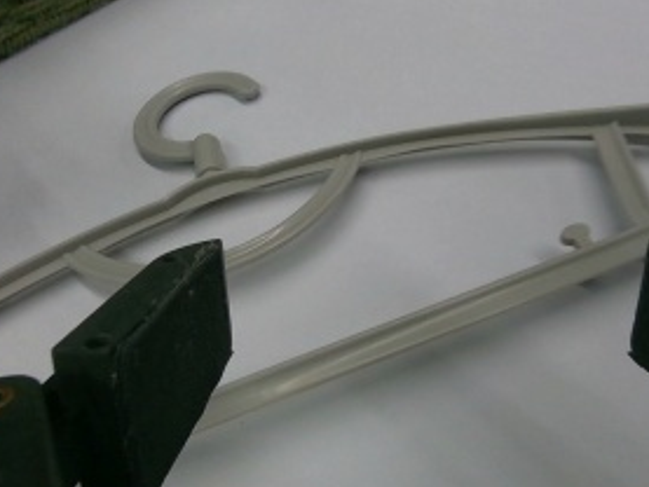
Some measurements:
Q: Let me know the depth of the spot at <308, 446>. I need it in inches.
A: The depth is 6.2 in.
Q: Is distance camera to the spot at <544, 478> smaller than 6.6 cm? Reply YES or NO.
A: NO
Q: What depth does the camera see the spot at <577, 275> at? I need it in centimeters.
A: Somewhere near 16.5 cm.
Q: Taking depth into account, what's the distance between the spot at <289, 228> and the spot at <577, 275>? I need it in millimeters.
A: 107 mm
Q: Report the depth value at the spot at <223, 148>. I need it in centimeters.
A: I'd say 24.3 cm.
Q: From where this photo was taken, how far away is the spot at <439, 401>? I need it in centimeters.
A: 15.6 cm, roughly.
